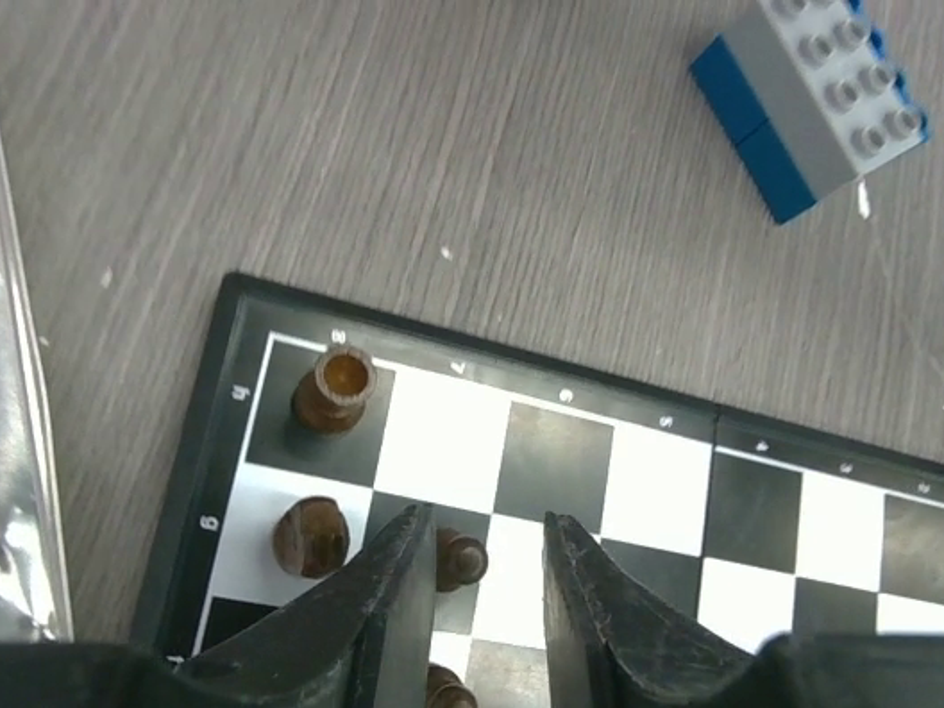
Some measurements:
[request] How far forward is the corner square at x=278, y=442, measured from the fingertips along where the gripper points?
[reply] It's 1.5 in.
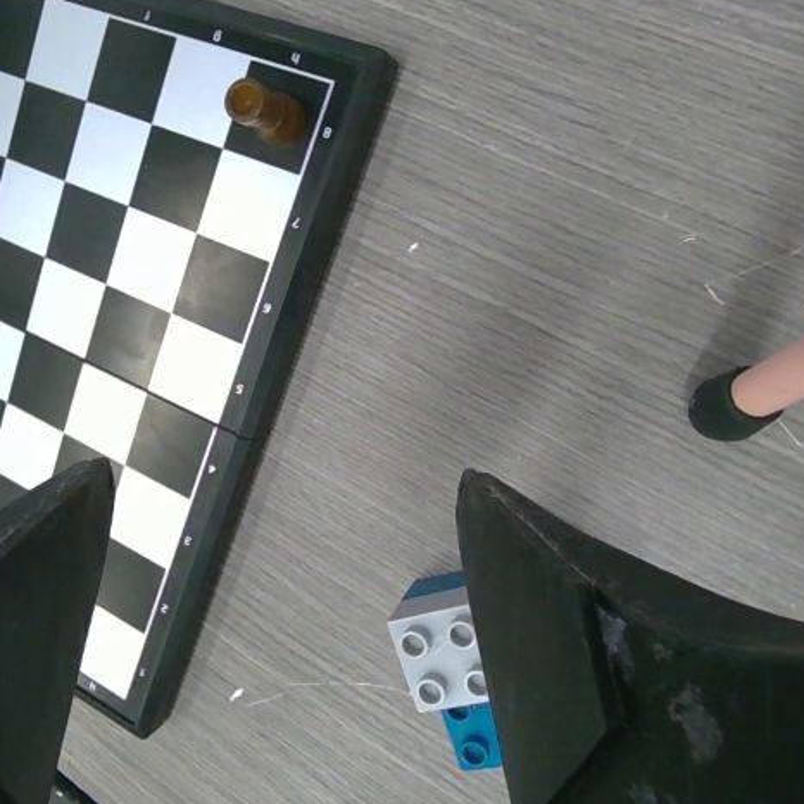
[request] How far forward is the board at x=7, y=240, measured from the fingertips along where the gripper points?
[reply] It's 6.5 in.
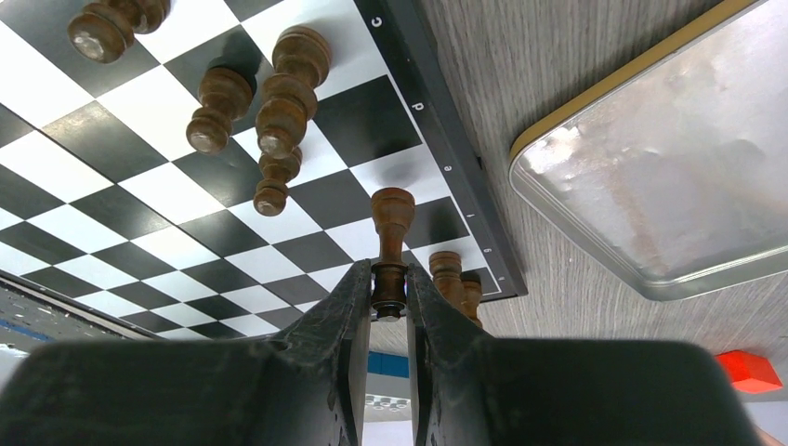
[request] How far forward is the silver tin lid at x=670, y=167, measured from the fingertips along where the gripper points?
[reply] It's 2.0 in.
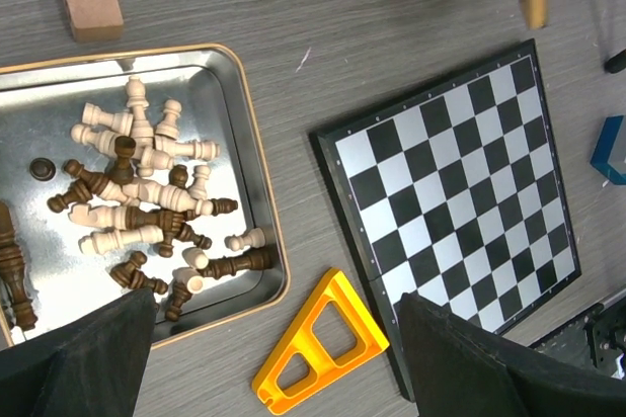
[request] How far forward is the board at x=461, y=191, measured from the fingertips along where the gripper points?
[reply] It's 9.3 in.
